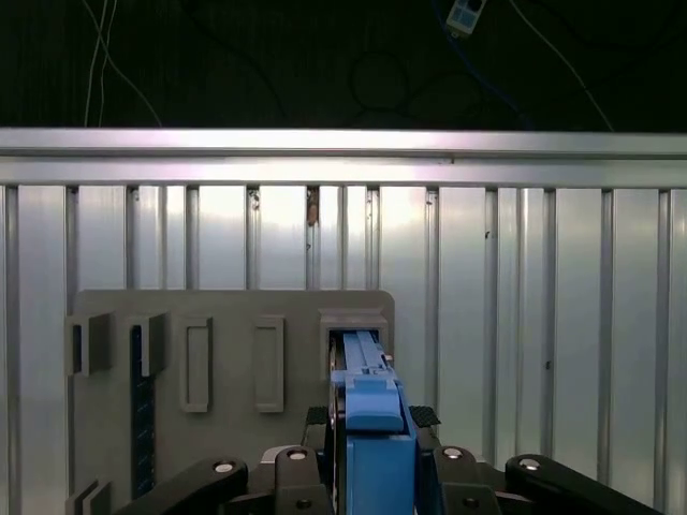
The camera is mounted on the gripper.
Operator: What's the z-distance of the spot seen at 141,398 from the camera?
Robot: Depth: 25.7 cm.
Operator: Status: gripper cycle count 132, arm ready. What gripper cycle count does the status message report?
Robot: 132 cycles
Operator: Could you estimate how far the spot at pixel 383,397 is from the camera?
Robot: That's 13.4 cm.
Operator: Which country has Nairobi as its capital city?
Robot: Kenya
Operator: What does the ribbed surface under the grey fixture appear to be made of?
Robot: It appears to be made of silvery metal, possibly aluminium.
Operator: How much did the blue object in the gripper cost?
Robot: The photo can't tell us what the blue object cost.
Operator: How much distance separates the camera from the spot at pixel 233,104?
Robot: Around 110.5 cm.
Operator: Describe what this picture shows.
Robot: A black gripper holds a blue object at a slot in a flat grey fixture, which lies on a ribbed silvery surface with a dark area and some cables beyond it.
